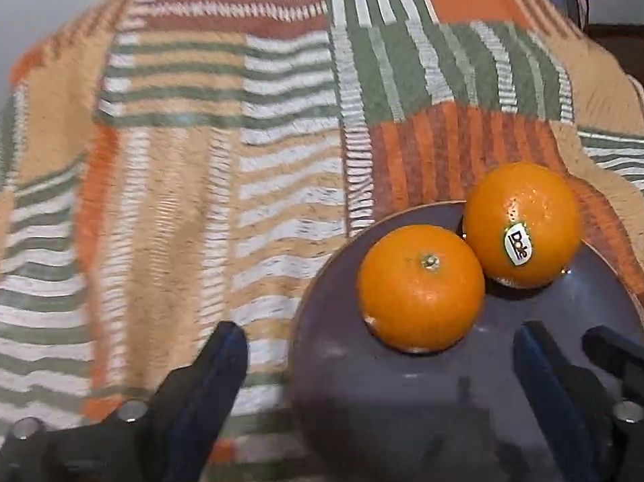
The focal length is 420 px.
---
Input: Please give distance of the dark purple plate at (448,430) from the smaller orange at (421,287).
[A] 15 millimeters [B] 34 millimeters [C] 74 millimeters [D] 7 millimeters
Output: [C]
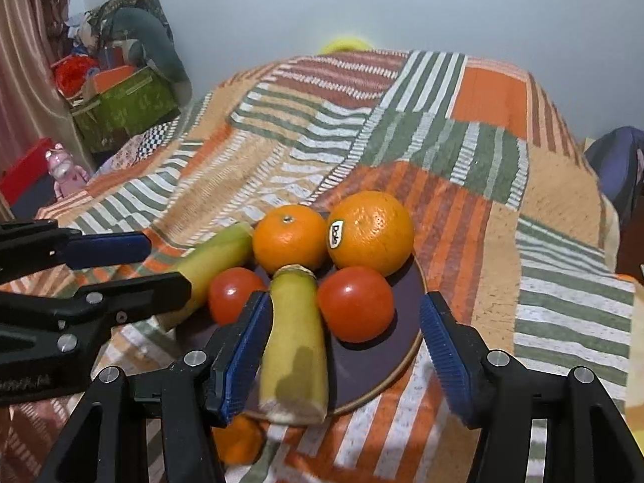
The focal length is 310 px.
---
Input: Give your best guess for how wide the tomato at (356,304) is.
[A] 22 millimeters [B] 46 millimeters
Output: [B]
